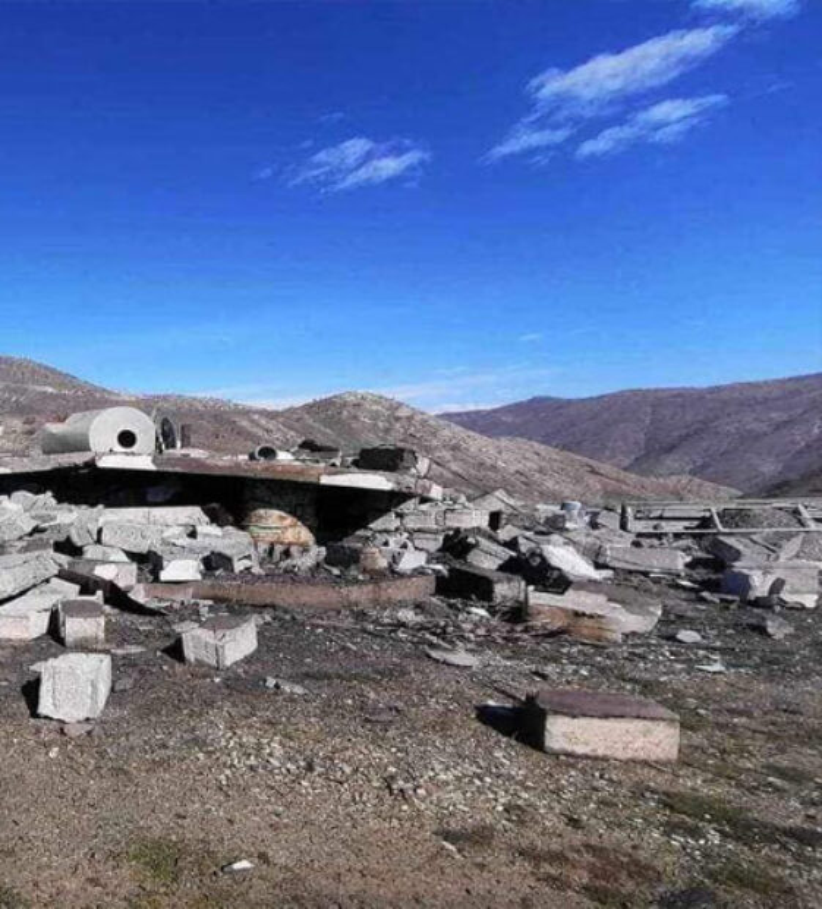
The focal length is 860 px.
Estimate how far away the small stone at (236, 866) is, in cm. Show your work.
Opposite edges: (222, 868), (253, 863)
Physical size ~ 11.8 cm
Size in pixels = sqrt((253 - 222)**2 + (868 - 863)**2) = 31 px
Distance = focal length * physical size / size in pixels = 860 * 11.8 / 31 = 327.4 cm
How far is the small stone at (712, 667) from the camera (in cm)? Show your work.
Opposite edges: (695, 668), (725, 666)
Physical size ~ 23.6 cm
Size in pixels = sqrt((725 - 695)**2 + (668 - 666)**2) = 30 px
Distance = focal length * physical size / size in pixels = 860 * 23.6 / 30 = 676.5 cm
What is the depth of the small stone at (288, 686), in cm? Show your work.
Opposite edges: (264, 681), (306, 693)
Physical size ~ 27.6 cm
Size in pixels = sqrt((306 - 264)**2 + (693 - 681)**2) = 44 px
Distance = focal length * physical size / size in pixels = 860 * 27.6 / 44 = 539.5 cm
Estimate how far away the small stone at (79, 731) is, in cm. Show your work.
Opposite edges: (61, 730), (94, 726)
Physical size ~ 17.7 cm
Size in pixels = sqrt((94 - 61)**2 + (730 - 726)**2) = 33 px
Distance = focal length * physical size / size in pixels = 860 * 17.7 / 33 = 461.3 cm
